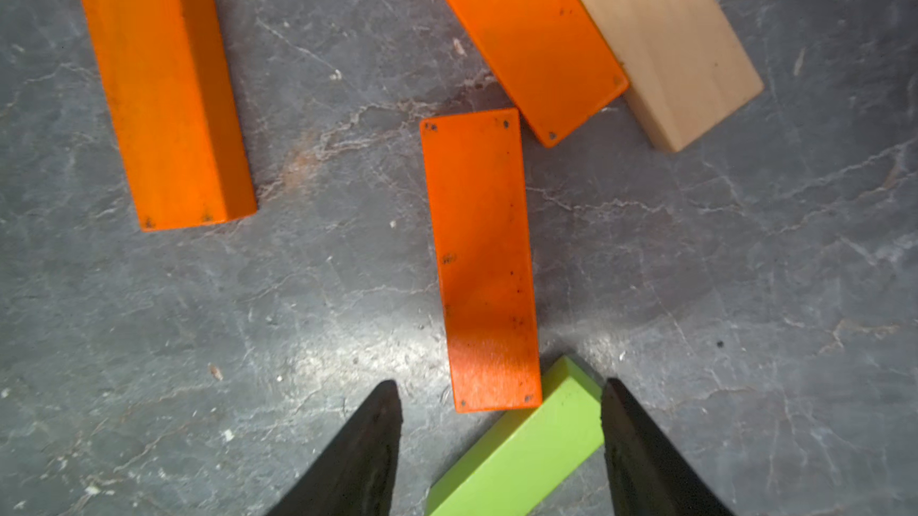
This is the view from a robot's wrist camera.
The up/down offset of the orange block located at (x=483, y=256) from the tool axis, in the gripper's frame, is 25 millimeters up.
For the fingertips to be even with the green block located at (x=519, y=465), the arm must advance 11 millimeters.
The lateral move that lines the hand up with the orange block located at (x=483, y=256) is 6 millimeters to the left.
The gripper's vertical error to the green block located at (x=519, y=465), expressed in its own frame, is 44 millimeters down.
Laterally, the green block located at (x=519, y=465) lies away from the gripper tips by 6 millimeters to the right.
